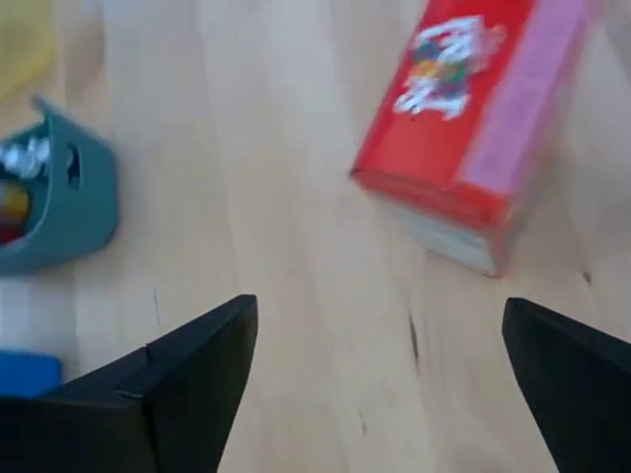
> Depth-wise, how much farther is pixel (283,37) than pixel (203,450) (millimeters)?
214 millimeters
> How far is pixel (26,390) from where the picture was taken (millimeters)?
284 millimeters
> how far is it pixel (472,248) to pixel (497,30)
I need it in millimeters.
69 millimeters
